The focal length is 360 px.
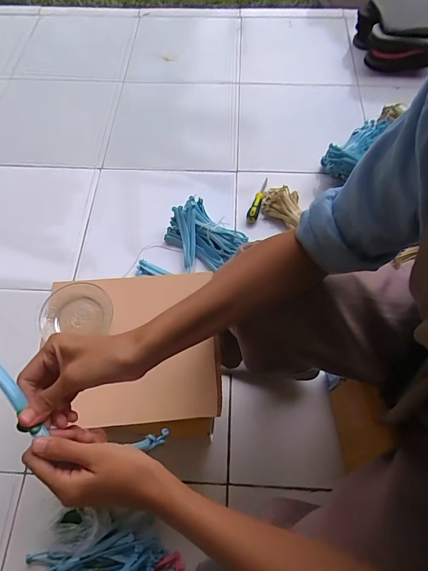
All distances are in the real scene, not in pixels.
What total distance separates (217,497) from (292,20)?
150.3 cm

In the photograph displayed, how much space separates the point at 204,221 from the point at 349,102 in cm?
90.8

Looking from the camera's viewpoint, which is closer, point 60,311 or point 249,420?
point 60,311

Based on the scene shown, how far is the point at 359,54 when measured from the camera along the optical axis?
1186 mm

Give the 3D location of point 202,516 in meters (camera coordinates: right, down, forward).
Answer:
(-0.009, 0.185, 0.291)

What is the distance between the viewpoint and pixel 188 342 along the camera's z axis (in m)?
0.357

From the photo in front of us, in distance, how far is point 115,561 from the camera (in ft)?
2.048

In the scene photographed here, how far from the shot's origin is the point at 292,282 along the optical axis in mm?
387

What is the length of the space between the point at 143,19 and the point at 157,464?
1.494 m

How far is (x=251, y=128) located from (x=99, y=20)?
0.697m

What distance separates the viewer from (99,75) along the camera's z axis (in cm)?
177.2

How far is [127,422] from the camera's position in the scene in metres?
0.522

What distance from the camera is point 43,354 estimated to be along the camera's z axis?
31.5 cm

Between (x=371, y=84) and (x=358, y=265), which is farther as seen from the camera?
(x=371, y=84)

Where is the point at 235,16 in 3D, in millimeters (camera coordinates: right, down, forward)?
(78, -983, 1330)

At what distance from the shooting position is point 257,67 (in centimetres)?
117.7

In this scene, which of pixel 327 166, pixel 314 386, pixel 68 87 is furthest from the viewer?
pixel 68 87

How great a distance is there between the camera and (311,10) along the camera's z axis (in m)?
1.343

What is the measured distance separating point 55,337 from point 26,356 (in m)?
0.665

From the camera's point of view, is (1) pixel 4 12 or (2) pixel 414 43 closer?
(2) pixel 414 43

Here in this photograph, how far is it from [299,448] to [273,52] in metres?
1.217

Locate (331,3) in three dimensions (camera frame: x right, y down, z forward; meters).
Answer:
(0.462, -1.108, 1.428)

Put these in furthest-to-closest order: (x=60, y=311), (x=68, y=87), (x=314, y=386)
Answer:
(x=68, y=87)
(x=314, y=386)
(x=60, y=311)
